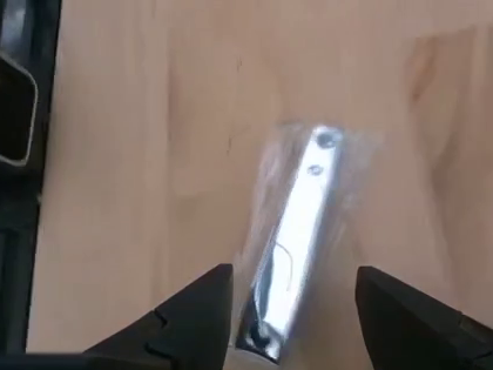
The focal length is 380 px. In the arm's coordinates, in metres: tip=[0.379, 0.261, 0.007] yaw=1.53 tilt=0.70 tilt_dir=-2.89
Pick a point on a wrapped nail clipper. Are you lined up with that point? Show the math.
Wrapped nail clipper: pixel (294, 241)
Spot straight below the gripper: (309, 283)
Offset right in the image ≈ -0.004 m
Offset up in the image ≈ 0.014 m
Image right, in the arm's axes = (cos(yaw), sin(yaw)) = (cos(1.53), sin(1.53)) = (0.041, 0.999)
Image up, in the arm's axes = (-sin(yaw), cos(yaw)) = (-0.999, 0.041)
Move = offset right × image right + offset up × image up = -0.004 × (0.041, 0.999) + 0.014 × (-0.999, 0.041) = (-0.014, -0.003) m
New position = tip + move = (0.379, 0.261) + (-0.014, -0.003) = (0.365, 0.258) m
Distance to move = √((-0.014)² + (-0.003)²) = 0.014 m
Lined up (within 0.02 m)? 0.014 < 0.02, so yes
